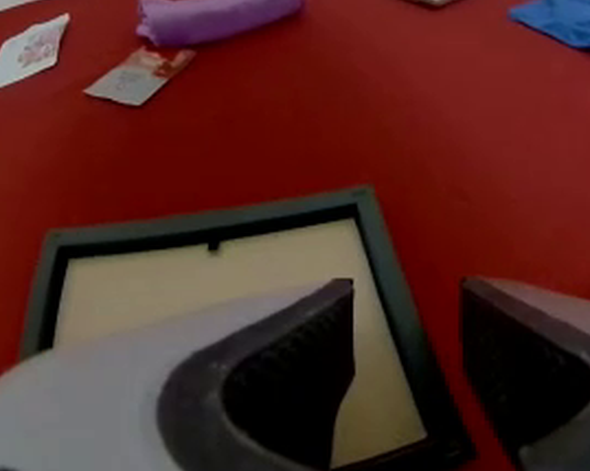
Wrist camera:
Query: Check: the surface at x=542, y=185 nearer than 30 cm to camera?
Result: Yes
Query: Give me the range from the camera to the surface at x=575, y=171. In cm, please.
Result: Looks like 15.3 cm.
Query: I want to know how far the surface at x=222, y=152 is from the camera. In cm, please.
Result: Its depth is about 19.1 cm.
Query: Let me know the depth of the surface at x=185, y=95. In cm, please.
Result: Estimated at 22.2 cm.
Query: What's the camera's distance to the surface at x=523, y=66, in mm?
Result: It's about 214 mm away.
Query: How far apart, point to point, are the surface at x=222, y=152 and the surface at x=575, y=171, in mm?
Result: It comes to 214 mm.
